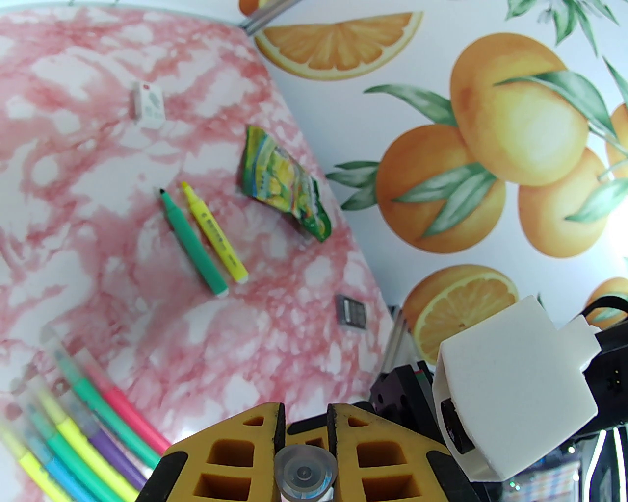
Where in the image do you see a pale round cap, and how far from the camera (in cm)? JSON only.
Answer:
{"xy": [304, 473], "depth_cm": 5.7}

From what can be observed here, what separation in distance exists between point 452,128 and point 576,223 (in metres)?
0.338

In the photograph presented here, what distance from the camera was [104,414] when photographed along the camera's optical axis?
0.179m

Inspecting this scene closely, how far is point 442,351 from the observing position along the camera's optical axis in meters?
0.072

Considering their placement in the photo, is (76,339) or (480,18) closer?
(76,339)

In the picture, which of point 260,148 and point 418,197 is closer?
point 260,148

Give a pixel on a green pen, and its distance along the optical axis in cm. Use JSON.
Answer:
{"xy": [194, 245], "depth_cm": 30.5}

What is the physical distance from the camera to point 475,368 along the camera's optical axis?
0.065 meters

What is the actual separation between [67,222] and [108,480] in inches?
7.87

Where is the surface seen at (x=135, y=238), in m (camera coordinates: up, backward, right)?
(0.013, -0.264, -0.148)

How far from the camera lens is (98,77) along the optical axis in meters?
0.257

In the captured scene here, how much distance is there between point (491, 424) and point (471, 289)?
69.0 cm

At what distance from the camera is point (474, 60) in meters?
0.471

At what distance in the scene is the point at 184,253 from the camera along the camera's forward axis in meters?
0.307

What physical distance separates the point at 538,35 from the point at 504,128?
226mm

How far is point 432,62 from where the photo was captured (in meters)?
0.508

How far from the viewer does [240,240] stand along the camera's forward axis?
1.237ft

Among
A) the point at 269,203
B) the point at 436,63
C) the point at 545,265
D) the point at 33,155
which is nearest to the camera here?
the point at 33,155

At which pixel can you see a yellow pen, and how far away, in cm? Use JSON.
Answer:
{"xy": [214, 234], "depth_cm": 33.0}

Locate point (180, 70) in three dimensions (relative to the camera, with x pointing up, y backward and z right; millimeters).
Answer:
(243, -369, -164)
